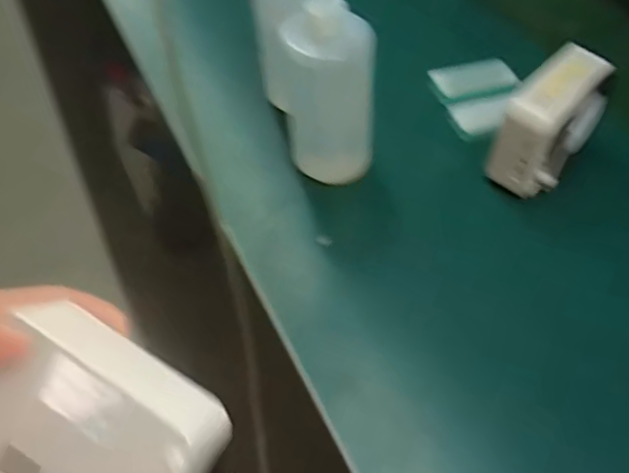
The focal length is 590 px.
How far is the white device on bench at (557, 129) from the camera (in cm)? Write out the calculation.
Opposite edges: (590, 50), (505, 189)
Real size ≈ 15.6 cm
Apparent size = √((590 - 505)² + (189 - 50)²) = 163 px
Distance from the camera = focal length · real size / apparent size = 590 · 15.6 / 163 = 56.5 cm
